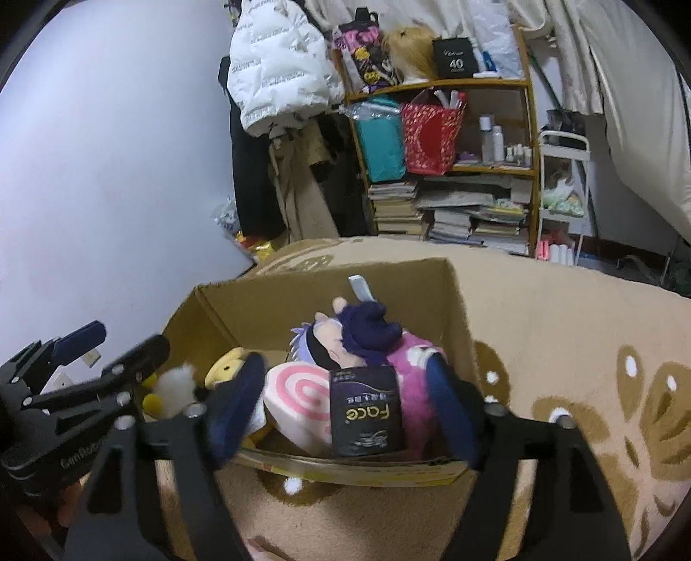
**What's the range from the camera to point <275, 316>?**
10.1 inches

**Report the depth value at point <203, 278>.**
44.2 inches

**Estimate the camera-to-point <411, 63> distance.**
27.2 inches

